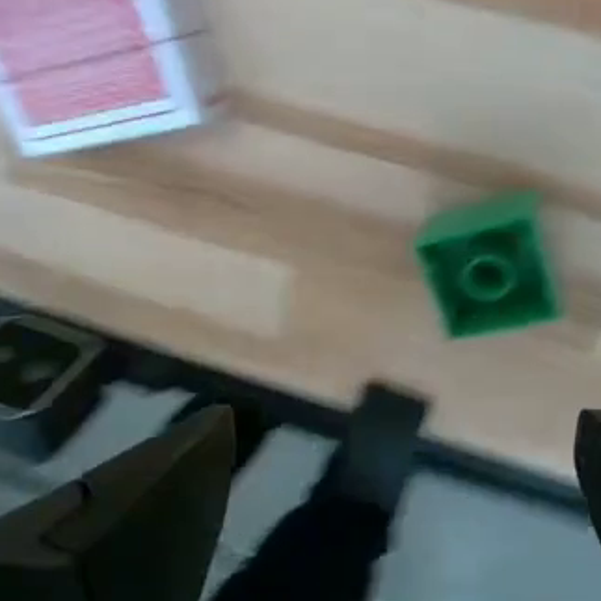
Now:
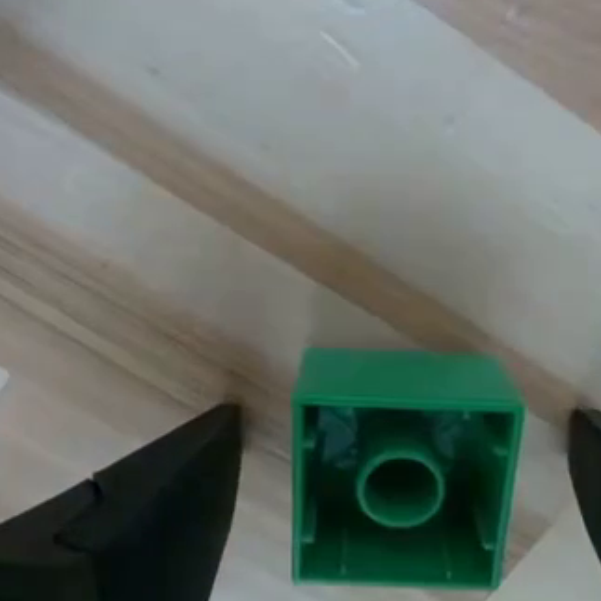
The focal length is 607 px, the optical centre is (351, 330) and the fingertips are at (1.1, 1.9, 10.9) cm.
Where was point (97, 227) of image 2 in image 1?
[315, 180]
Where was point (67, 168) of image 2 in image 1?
[293, 154]
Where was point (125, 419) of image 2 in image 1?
[353, 275]
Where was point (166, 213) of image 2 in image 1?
[347, 161]
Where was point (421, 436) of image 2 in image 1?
[496, 245]
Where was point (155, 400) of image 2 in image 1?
[364, 263]
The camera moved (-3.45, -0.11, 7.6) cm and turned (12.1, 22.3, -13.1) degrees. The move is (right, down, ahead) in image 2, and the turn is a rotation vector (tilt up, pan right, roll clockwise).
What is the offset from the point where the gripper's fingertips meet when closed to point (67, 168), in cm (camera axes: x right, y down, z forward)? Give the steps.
Same point in image 1: (293, 154)
Lens distortion: small
With the camera's turn undone = (293, 154) rotated by (-12.1, -22.3, 13.1) degrees = (73, 238)
Parallax in y = 238 - 168 = 70 px
Pixels from centre = 238 - 330 = -92 px
Depth = (focal length * move down - pixels from centre * move ahead) / parallax = (607 * (-0.11) - (-92) * 7.6) / 70 = (-66.77 - (-699.2)) / 70 = 632.43 / 70 = 9.0 cm
Right of the camera = (x - centre x) * depth / focal length = (67 - 351) * 9.0 / 607 = -4.2 cm
Down from the camera = (y - centre y) * depth / focal length = (168 - 330) * 9.0 / 607 = -2.4 cm
From the fingertips = (right, down, depth) - fingertips = (-4.2, -2.4, 9.0) - (1.1, 1.9, 10.9) = (-5.3, -4.3, -1.9) cm
Is that point where the fingertips would close? no
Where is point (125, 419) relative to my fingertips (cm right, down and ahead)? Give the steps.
Same point in image 1: (353, 275)
Lens distortion: small
With the camera's turn undone = (353, 275) rotated by (-12.1, -22.3, 13.1) degrees = (104, 378)
Parallax in y = 378 - 419 = -41 px
Pixels from centre = 378 - 330 = 48 px
Depth = (focal length * move down - pixels from centre * move ahead) / parallax = (607 * (-0.11) - 48 * 7.6) / (-41) = (-66.77 - 364.8) / (-41) = -431.57 / (-41) = 10.5 cm
Right of the camera = (x - centre x) * depth / focal length = (125 - 351) * 10.5 / 607 = -3.9 cm
Down from the camera = (y - centre y) * depth / focal length = (419 - 330) * 10.5 / 607 = 1.5 cm
From the fingertips = (right, down, depth) - fingertips = (-3.9, 1.5, 10.5) - (1.1, 1.9, 10.9) = (-5.0, -0.4, -0.4) cm
Is that point where the fingertips would close? maybe
